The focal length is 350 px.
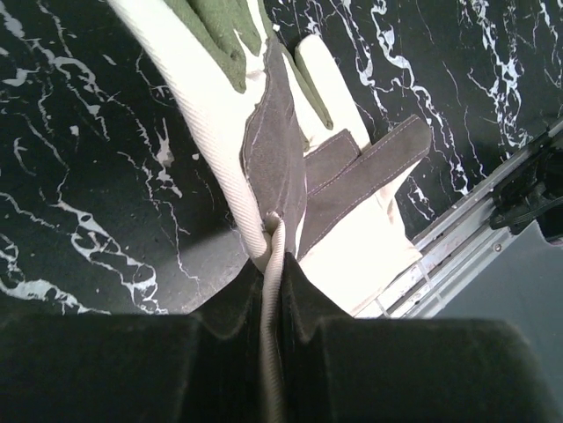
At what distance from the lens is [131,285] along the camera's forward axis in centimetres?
27.8

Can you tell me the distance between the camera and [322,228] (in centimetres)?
33.3

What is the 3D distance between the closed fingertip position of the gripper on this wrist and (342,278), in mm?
217

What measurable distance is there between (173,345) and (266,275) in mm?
80

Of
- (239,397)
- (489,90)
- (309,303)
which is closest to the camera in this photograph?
(239,397)

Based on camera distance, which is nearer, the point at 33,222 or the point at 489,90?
the point at 33,222

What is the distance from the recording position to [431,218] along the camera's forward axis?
39.0 cm

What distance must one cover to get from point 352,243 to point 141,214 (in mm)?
200

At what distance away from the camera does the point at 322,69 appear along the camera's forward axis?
312 millimetres

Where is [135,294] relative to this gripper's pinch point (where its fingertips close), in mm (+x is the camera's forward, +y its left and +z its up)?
(131, 113, -47)

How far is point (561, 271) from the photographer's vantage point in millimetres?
484

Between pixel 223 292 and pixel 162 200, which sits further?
pixel 162 200

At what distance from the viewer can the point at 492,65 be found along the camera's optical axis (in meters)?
0.405

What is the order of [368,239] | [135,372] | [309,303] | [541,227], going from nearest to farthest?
[135,372] → [309,303] → [368,239] → [541,227]

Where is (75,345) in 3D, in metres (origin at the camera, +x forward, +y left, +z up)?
(0.032, 0.019, -0.012)

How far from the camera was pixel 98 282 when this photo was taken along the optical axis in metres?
0.269

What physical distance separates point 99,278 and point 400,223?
288 mm

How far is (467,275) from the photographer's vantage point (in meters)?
0.416

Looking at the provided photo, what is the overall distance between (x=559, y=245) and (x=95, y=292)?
57.8 cm

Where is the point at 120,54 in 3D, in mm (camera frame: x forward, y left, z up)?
(261, 118, 123)

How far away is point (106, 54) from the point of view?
0.258 m

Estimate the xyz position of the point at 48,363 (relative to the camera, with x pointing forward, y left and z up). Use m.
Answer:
(0.031, 0.021, -0.014)

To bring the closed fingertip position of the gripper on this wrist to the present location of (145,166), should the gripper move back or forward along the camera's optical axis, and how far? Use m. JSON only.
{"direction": "forward", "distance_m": 0.126}

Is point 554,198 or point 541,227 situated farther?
point 541,227

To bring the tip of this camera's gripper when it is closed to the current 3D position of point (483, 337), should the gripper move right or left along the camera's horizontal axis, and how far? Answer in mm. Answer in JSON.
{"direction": "right", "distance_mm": 20}

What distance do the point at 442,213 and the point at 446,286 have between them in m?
0.088

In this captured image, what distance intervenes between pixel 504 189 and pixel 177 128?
388mm
